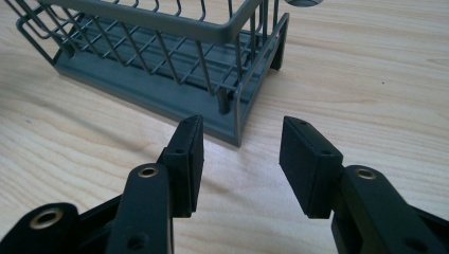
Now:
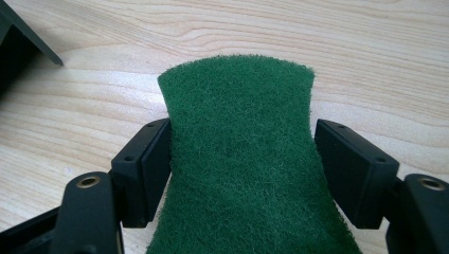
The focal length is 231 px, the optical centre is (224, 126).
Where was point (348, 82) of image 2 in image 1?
out of view
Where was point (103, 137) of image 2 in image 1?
out of view
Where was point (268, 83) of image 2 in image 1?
out of view
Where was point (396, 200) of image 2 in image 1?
on the gripper
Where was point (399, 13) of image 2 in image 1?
out of view
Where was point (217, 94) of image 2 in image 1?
out of view
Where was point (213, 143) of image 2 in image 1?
out of view
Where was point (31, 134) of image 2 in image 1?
out of view
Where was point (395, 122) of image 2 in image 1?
out of view
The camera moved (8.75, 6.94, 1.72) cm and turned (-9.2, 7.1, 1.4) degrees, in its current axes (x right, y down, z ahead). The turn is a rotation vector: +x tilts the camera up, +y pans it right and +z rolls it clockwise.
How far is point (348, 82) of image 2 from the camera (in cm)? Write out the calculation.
Match in image 1: out of view, so can't triangulate
Estimated depth ≈ 14.0 cm
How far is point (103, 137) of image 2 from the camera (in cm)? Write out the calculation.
Match in image 1: out of view, so can't triangulate
Estimated depth ≈ 12.8 cm
